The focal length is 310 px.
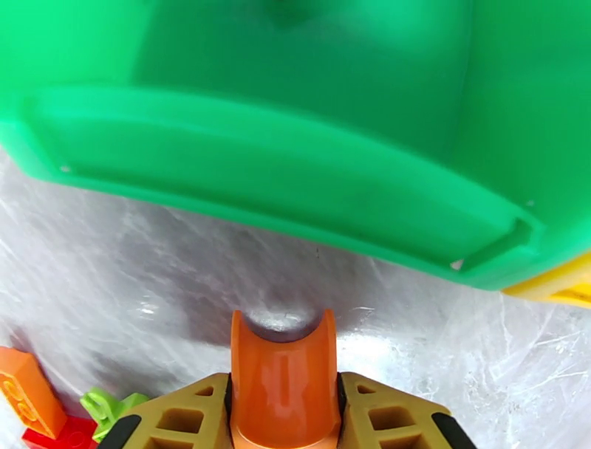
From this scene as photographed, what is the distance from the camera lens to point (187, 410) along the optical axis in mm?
66

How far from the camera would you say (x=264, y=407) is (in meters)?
0.081

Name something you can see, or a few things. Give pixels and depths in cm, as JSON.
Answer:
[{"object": "orange brick", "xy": [284, 354], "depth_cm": 9.4}]

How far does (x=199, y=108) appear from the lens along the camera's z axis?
0.124ft

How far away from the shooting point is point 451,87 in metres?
0.076

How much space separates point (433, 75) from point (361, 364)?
0.340ft

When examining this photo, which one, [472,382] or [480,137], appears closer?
[480,137]

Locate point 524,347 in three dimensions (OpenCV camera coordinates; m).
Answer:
(0.125, 0.059, 0.115)

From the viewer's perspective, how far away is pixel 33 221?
8.7 cm

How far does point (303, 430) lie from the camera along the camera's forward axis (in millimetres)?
75

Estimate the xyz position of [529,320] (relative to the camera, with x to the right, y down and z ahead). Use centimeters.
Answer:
(11.9, 4.2, 10.9)

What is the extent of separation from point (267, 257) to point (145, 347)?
0.201ft

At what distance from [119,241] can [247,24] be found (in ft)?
0.254

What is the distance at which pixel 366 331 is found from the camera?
103mm

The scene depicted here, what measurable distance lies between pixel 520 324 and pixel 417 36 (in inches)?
5.16

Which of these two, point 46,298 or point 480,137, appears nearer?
point 480,137

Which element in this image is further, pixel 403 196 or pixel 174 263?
pixel 174 263

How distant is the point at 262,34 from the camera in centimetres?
7.1
